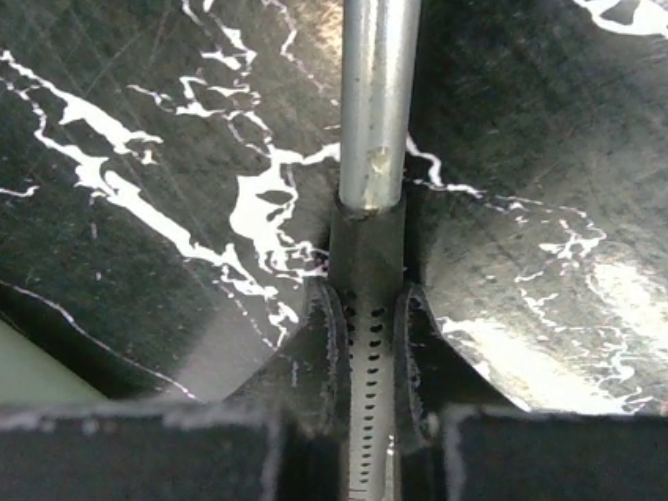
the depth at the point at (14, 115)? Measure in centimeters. 14.1 cm.
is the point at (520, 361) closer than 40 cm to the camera Yes.
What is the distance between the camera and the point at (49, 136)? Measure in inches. 5.6 in, roughly.
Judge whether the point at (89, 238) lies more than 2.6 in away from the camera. Yes.
